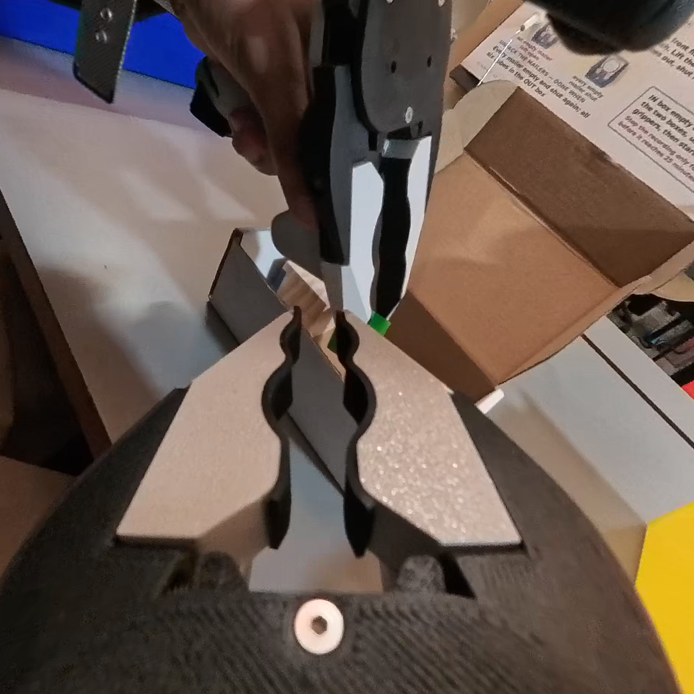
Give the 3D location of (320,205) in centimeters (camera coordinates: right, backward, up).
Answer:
(-1.1, -15.8, 5.6)

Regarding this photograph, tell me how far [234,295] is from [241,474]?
0.559ft

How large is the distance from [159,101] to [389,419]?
42.8 centimetres

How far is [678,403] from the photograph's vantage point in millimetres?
599

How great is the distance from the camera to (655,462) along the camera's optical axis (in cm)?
43.5

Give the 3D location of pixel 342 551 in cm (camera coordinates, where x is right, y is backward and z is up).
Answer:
(-0.3, -19.2, -9.7)

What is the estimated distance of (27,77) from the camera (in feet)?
0.962

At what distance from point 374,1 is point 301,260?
10.5 centimetres

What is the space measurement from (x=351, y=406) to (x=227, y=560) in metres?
0.057

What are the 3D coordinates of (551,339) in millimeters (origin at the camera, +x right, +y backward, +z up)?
(127, -262, 4)

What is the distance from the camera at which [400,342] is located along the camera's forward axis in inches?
11.41

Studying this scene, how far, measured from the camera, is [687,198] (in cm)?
33.4

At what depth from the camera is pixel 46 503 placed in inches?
8.29

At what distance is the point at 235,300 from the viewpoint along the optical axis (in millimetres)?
228

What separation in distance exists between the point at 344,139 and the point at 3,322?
26.5 centimetres

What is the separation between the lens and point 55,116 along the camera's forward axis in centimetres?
28.1

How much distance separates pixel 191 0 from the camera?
156 millimetres
